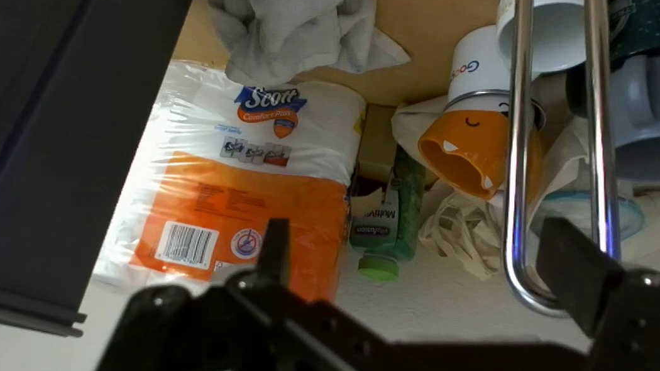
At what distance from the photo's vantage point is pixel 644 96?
32.5 cm

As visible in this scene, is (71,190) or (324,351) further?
(71,190)

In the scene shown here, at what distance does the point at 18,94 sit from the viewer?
234 mm

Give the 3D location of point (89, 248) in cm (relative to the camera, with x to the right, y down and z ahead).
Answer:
(-15.9, 4.2, 30.4)

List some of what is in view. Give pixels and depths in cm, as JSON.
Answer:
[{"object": "grey cloth", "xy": [297, 19], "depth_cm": 42.3}]

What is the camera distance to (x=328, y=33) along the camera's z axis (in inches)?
18.79

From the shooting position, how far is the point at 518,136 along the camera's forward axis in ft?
0.631

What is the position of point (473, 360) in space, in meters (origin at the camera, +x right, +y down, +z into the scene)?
(0.028, 0.034, 0.091)

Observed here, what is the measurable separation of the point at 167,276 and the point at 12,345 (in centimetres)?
53.9

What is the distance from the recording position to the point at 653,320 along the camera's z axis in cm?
9.4

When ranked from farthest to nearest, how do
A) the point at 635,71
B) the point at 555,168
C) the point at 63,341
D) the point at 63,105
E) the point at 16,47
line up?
the point at 63,341 > the point at 555,168 > the point at 635,71 > the point at 63,105 > the point at 16,47

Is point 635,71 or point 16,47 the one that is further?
point 635,71

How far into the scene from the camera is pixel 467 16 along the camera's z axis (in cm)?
47.0

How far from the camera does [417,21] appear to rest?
1.612 feet

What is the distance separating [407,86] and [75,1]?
41.7cm

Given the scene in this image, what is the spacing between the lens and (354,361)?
0.082 meters

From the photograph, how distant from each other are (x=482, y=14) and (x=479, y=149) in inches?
5.97

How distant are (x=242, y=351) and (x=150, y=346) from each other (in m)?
0.031
